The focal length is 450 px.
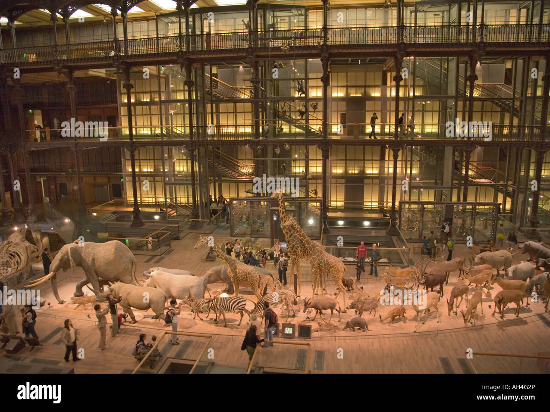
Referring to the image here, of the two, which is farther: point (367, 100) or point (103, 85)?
point (103, 85)

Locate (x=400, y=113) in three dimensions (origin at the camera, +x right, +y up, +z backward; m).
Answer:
(7.19, 5.34, -25.69)

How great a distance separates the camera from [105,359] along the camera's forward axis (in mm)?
12074

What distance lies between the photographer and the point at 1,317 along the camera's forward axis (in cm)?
1337

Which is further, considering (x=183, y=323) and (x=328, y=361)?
(x=183, y=323)

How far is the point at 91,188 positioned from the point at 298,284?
76.0 ft

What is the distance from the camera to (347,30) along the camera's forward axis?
2296 centimetres

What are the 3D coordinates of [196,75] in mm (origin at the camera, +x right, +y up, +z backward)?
(-4477, 7400, -25371)

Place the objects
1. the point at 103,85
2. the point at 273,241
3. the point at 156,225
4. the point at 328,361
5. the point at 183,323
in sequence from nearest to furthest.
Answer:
the point at 328,361
the point at 183,323
the point at 273,241
the point at 156,225
the point at 103,85

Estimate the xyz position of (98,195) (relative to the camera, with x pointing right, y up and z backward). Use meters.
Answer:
(-13.24, 0.79, -33.50)

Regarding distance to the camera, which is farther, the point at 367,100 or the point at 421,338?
the point at 367,100

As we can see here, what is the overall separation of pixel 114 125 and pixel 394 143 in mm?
20178

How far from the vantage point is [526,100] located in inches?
956

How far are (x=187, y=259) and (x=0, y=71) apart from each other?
16.3 m

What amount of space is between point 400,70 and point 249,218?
1040 cm

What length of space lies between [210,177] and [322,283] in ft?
48.9

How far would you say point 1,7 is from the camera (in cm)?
2482

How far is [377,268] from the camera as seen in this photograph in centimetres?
1835

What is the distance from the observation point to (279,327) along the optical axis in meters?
13.1

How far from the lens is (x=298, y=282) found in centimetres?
1601

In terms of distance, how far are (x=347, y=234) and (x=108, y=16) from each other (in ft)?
64.9

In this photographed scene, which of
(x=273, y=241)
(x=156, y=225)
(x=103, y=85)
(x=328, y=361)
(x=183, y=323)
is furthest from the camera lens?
(x=103, y=85)

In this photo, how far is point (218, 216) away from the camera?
25.4 metres
